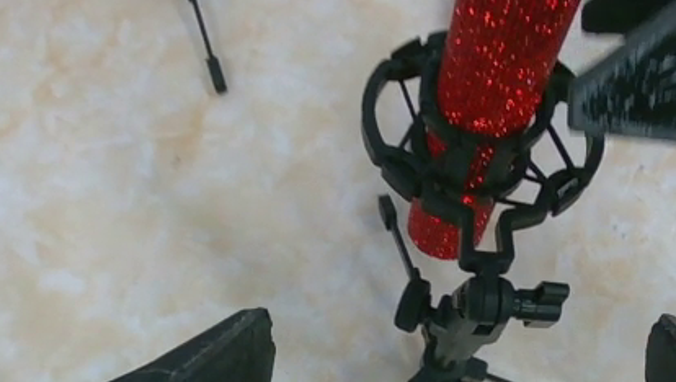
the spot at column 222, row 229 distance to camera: 0.447 m
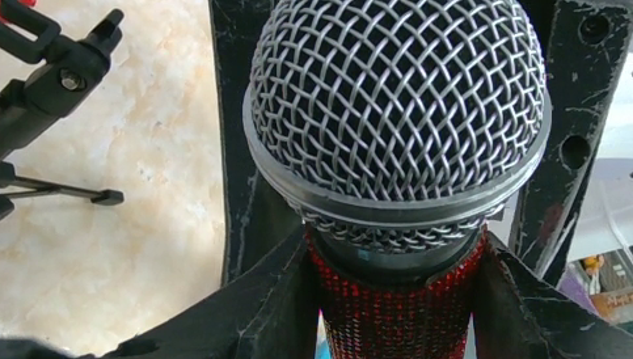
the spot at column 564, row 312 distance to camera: 0.085 m
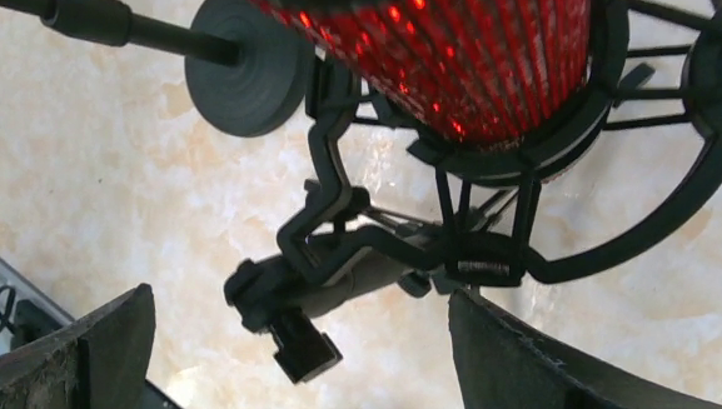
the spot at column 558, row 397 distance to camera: 0.085 m
